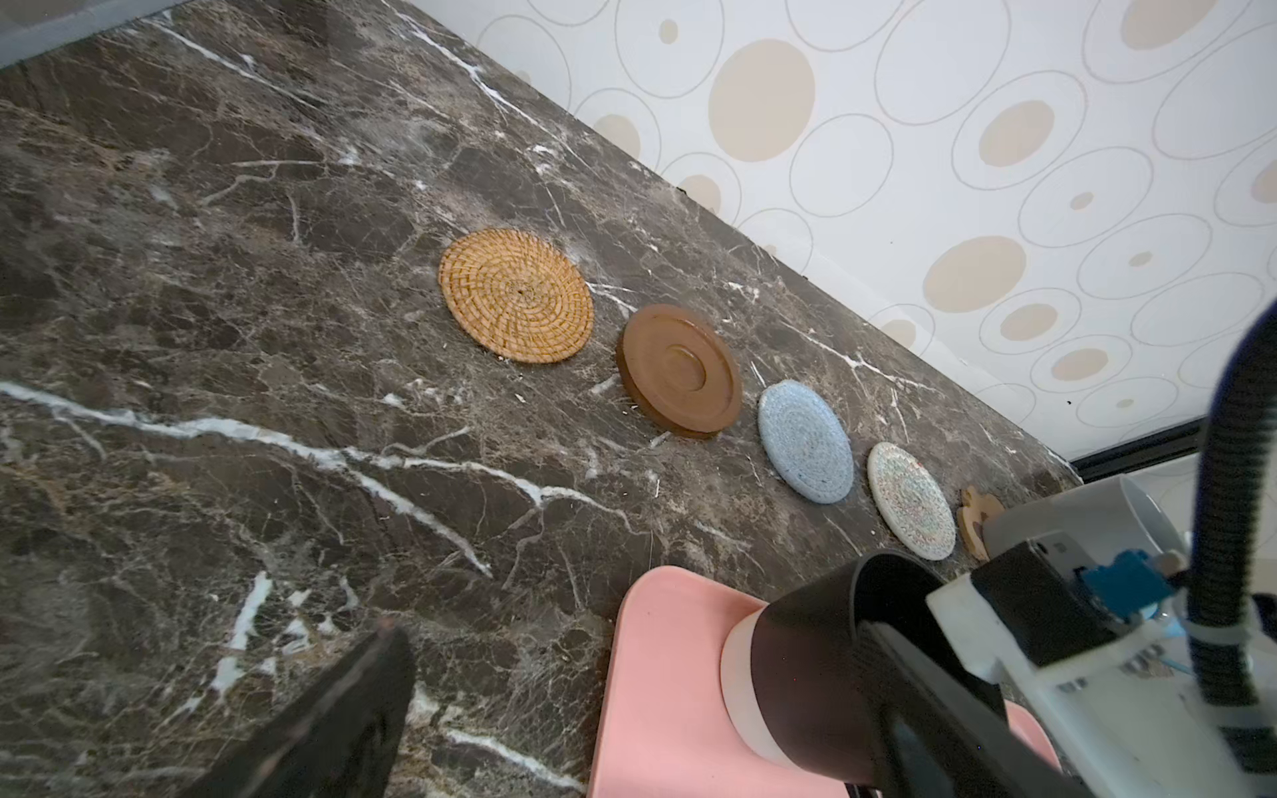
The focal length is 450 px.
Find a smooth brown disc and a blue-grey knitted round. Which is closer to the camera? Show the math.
Smooth brown disc: at (680, 375), depth ≈ 34.5 cm
Blue-grey knitted round: at (805, 439), depth ≈ 38.5 cm
Comparison: 34.5 < 38.5
Closer: smooth brown disc
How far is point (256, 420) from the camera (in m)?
0.20
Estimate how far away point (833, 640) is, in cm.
18.1
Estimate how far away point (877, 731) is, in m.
0.09
